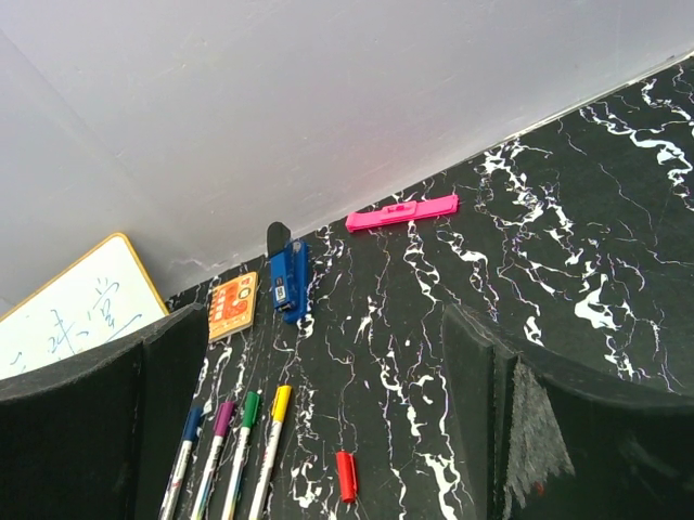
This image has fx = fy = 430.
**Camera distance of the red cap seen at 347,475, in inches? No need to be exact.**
15 in

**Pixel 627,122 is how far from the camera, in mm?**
483 mm

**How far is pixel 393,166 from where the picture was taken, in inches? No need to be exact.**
24 in

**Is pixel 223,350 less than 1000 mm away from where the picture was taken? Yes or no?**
yes

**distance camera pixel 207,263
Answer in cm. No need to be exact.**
74 cm

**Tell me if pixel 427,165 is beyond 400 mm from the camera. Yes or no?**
yes

